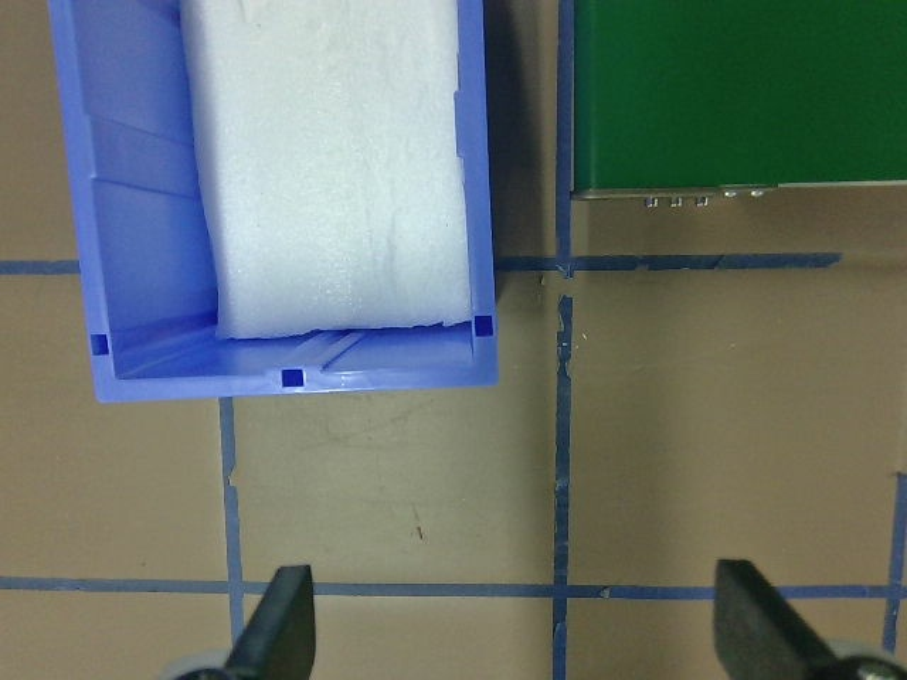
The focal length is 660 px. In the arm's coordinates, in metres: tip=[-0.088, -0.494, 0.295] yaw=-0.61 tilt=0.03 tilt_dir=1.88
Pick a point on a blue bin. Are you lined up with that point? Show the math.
Blue bin: pixel (149, 284)
Going straight down, the gripper lands at: (490, 384)
Error right in the image ≈ -0.185 m
Error up in the image ≈ 0.074 m
Image right, in the arm's axes = (cos(yaw), sin(yaw)) = (cos(-0.61), sin(-0.61)) = (0.820, -0.573)
Image up, in the arm's axes = (-sin(yaw), cos(yaw)) = (0.573, 0.820)
Move = error right × image right + error up × image up = -0.185 × (0.820, -0.573) + 0.074 × (0.573, 0.820) = (-0.109, 0.167) m
Target = tip + move = (-0.088, -0.494) + (-0.109, 0.167) = (-0.197, -0.327) m
Distance to move = √((-0.109)² + 0.167²) = 0.199 m
Lined up (within 0.02 m)? 0.199 ≥ 0.02, so no
